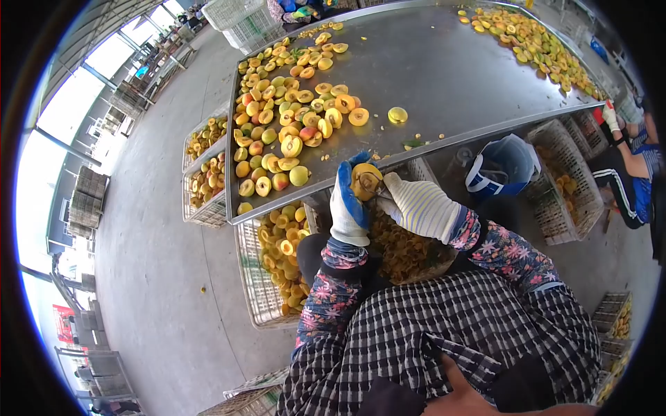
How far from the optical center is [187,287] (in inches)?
49.07

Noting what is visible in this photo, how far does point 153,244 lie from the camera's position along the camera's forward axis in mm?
1607

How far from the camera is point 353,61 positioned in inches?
30.60

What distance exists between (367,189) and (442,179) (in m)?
0.739

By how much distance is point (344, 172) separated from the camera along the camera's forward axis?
34.2 cm

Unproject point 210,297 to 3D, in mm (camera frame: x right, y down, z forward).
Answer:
(-883, 573, 1160)

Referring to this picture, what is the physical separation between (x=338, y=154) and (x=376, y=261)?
0.476 metres

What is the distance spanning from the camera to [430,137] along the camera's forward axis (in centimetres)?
59.5

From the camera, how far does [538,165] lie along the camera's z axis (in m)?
0.562

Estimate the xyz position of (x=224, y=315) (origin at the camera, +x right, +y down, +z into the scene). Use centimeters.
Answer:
(-74.8, 66.0, 110.1)

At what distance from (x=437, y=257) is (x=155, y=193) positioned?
2.954m

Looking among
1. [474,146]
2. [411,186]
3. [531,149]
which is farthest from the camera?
[474,146]

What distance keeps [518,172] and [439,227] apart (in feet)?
2.519

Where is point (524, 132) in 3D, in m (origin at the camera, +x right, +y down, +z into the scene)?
(0.803, -0.351, 0.634)

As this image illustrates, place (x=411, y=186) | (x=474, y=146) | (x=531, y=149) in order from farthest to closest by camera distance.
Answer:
1. (x=474, y=146)
2. (x=531, y=149)
3. (x=411, y=186)

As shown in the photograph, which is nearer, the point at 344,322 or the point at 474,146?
the point at 344,322

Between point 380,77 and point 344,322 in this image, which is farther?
point 380,77

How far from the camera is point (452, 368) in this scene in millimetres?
163

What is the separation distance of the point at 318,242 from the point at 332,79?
698 mm

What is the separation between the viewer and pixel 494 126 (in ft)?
1.615

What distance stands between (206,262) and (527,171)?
1918mm

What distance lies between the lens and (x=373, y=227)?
929 mm
